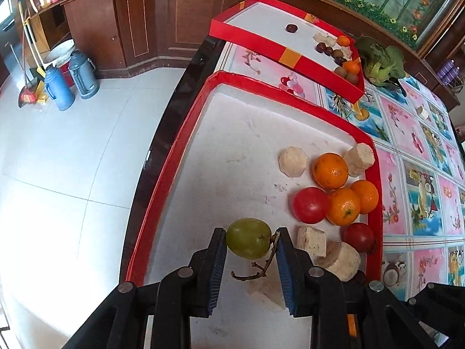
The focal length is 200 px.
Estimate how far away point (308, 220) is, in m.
0.16
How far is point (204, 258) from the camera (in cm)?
8.8
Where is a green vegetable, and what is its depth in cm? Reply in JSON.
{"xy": [381, 63], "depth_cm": 29.1}
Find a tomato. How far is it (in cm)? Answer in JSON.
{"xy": [310, 204], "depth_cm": 15.8}
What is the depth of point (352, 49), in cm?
35.7
